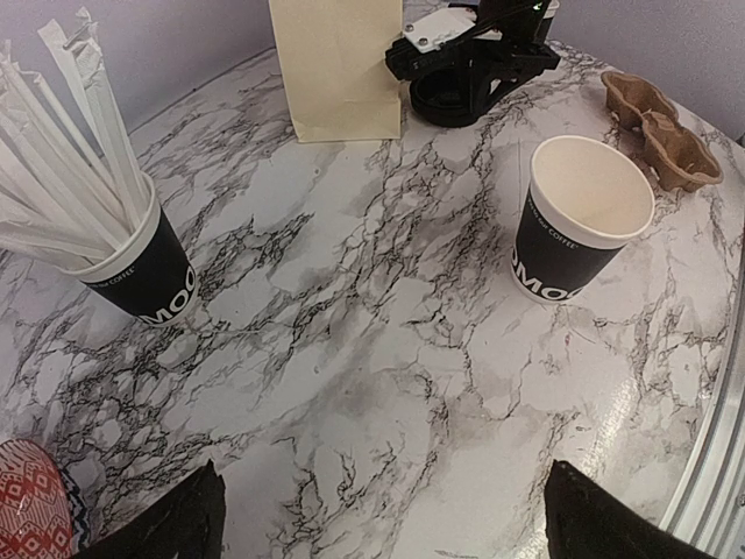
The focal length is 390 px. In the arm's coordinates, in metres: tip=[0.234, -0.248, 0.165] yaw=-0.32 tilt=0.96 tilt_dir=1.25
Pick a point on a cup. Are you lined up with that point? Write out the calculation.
Cup: pixel (590, 198)
Spot straight below the gripper: (385, 494)
Error right in the image ≈ 0.152 m
Error up in the image ≈ 0.182 m
Image right, in the arm's axes = (cos(yaw), sin(yaw)) = (cos(-0.32), sin(-0.32)) = (0.949, -0.315)
Image up, in the arm's axes = (-sin(yaw), cos(yaw)) = (0.315, 0.949)
Move = error right × image right + error up × image up = 0.152 × (0.949, -0.315) + 0.182 × (0.315, 0.949) = (0.202, 0.125) m
Target = tip + move = (0.234, -0.248) + (0.202, 0.125) = (0.436, -0.123) m
Length of the move = √(0.202² + 0.125²) = 0.238 m
Lined up (within 0.02 m)? 0.238 ≥ 0.02, so no
